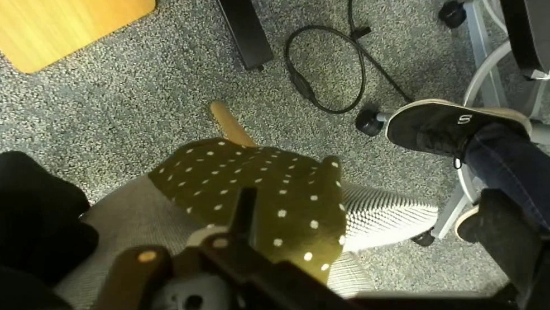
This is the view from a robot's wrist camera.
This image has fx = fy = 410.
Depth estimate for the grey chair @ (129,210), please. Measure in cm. 26.8 centimetres
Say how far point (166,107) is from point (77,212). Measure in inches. 28.6 inches
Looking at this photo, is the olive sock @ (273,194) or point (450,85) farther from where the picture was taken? point (450,85)
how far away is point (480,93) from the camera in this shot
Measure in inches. 43.4 inches
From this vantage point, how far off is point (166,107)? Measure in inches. 37.4 inches
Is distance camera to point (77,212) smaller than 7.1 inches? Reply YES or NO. NO
